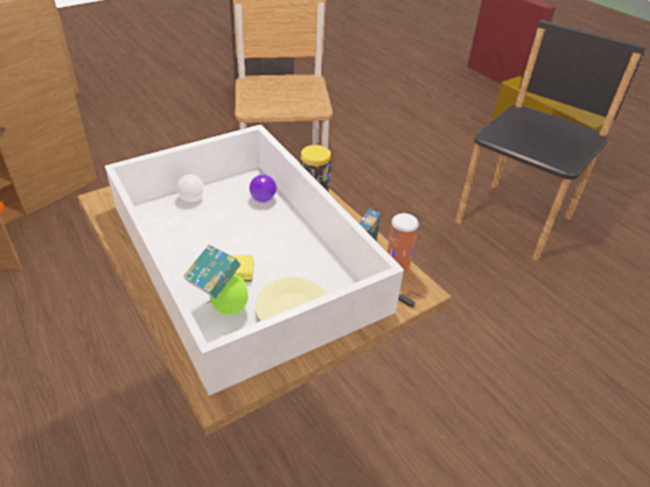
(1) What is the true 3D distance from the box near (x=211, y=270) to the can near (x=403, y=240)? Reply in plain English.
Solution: Going straight from the box near (x=211, y=270) to the can near (x=403, y=240) covers 0.39 m.
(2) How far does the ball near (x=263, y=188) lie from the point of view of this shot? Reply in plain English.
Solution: The ball near (x=263, y=188) is at a depth of 1.33 m.
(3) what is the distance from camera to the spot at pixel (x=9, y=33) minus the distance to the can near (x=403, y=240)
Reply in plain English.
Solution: The spot at pixel (x=9, y=33) sits deeper in the scene than the can near (x=403, y=240), by 1.02 m.
